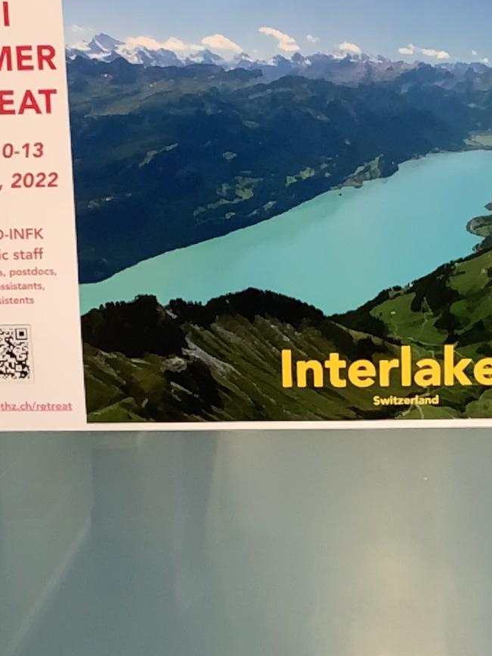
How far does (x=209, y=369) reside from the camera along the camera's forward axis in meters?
0.81

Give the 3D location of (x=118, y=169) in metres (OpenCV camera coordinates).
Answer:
(-0.08, -0.10, 0.79)

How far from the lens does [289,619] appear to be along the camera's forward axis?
3.92m

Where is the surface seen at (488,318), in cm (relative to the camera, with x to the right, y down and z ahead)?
(16, -1, 79)

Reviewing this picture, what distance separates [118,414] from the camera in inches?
32.6

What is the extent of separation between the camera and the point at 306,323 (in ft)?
2.64

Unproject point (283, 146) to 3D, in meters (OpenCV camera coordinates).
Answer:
(0.02, -0.12, 0.78)

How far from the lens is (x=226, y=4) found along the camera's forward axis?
2.55 feet

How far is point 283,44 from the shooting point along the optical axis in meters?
0.77

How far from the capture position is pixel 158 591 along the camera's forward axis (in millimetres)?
4168

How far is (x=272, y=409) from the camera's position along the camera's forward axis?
2.66 feet

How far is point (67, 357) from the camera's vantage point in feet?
2.69
